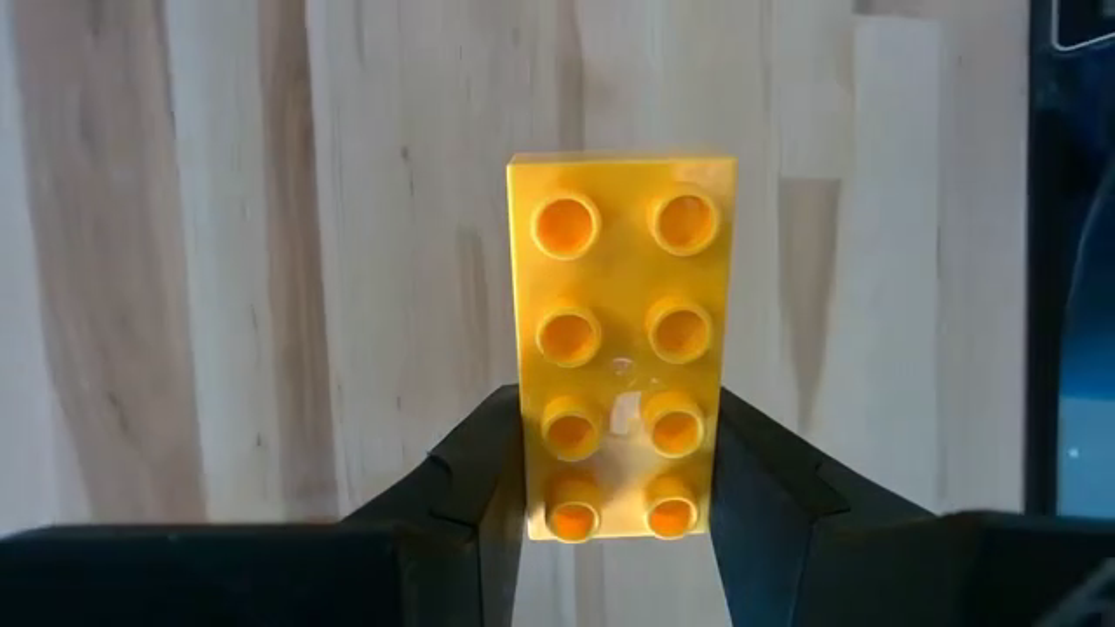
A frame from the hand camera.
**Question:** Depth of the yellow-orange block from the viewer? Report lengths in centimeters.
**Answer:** Around 8.4 cm.

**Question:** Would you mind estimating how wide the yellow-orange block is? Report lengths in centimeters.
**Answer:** Around 3.1 cm.

